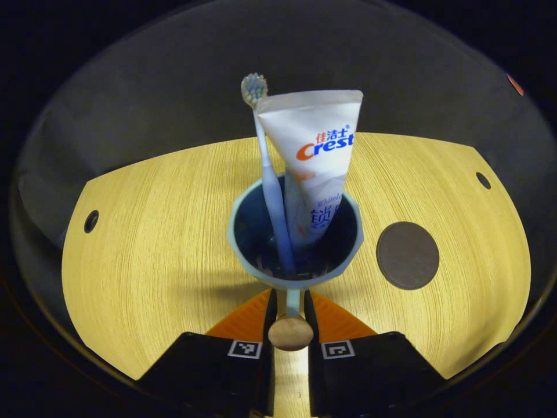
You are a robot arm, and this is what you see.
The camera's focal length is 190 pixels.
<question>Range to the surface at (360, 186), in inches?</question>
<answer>10</answer>
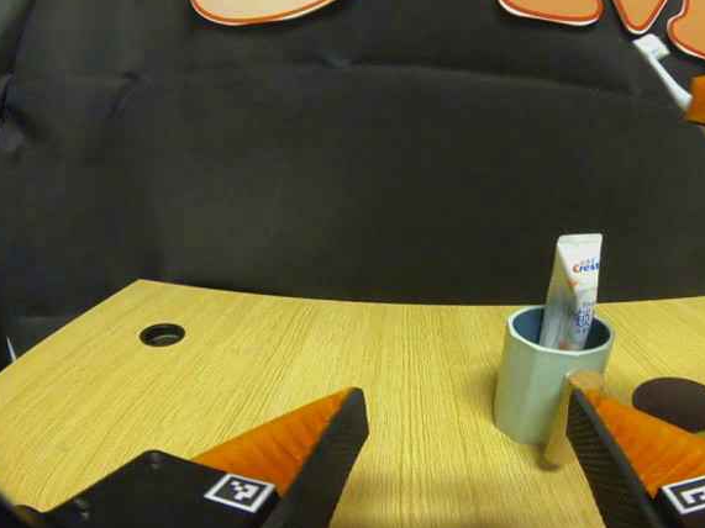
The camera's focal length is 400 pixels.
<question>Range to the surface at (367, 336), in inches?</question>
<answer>18</answer>
